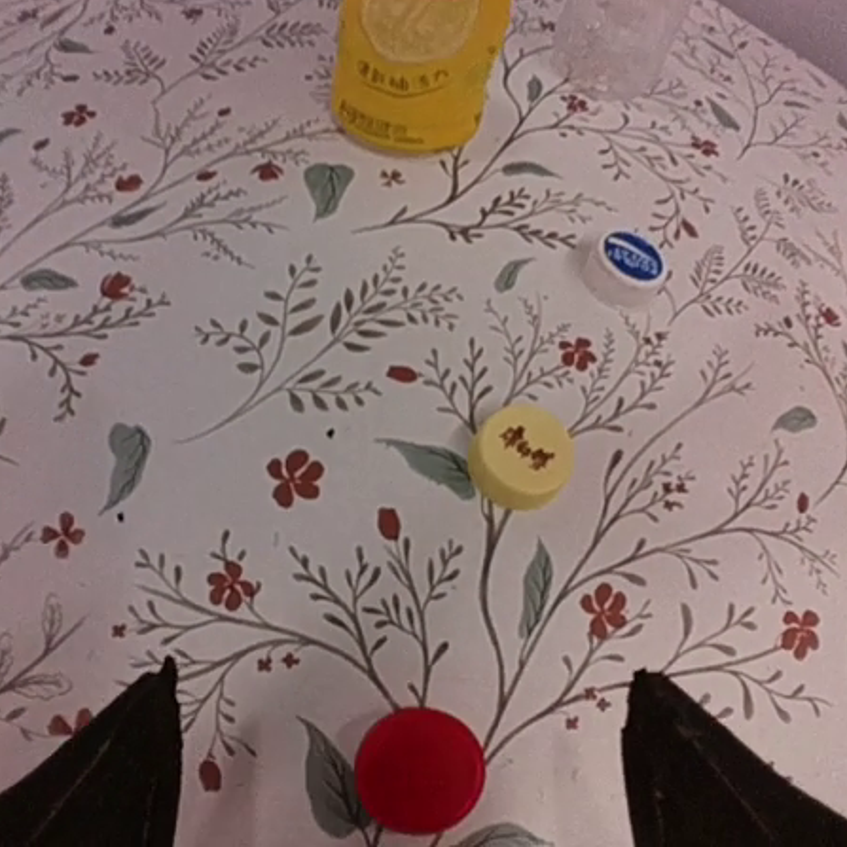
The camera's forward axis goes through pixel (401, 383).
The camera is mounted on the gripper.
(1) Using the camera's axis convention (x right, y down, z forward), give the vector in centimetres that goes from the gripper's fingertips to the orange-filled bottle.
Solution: (0.9, -18.3, 10.6)
